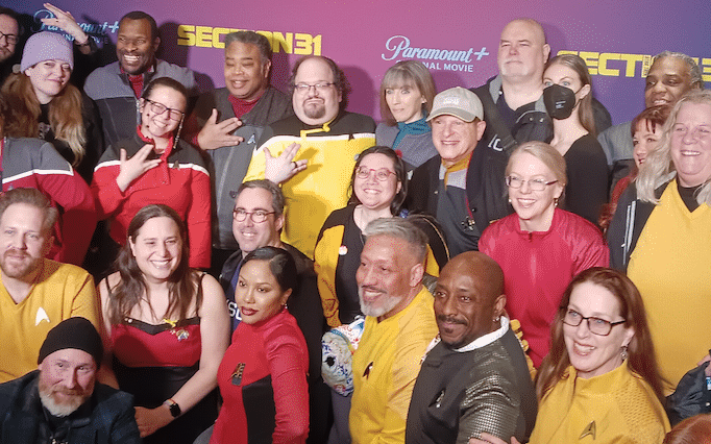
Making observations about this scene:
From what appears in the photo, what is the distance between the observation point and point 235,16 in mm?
5364

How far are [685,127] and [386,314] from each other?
110 centimetres

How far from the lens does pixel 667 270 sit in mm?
2966

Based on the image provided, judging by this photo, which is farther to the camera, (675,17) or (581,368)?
(675,17)

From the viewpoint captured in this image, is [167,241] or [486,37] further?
[486,37]

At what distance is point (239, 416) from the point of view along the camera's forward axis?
3.23m

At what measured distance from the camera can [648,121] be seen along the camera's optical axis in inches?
147

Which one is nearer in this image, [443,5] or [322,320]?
[322,320]

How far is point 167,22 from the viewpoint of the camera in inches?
214

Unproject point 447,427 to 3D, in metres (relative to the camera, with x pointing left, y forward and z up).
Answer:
(-0.27, 2.76, -0.60)

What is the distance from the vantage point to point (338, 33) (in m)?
5.27

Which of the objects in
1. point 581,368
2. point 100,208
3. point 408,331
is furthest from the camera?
point 100,208

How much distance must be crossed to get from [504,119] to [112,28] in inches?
100

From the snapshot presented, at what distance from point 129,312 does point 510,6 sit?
8.95ft

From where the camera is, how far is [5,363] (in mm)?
3277

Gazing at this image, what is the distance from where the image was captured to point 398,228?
10.4ft

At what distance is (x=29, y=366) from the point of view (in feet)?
10.8

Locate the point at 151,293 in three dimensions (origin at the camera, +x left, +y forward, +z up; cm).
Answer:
(77, 351, -27)

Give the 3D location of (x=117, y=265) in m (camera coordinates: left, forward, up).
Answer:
(0.93, 3.59, -0.17)

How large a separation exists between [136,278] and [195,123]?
1.30 metres

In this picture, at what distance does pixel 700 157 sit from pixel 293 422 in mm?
1539

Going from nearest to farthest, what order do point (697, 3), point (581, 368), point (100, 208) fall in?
point (581, 368), point (100, 208), point (697, 3)

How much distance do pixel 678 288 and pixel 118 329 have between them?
1.98 meters
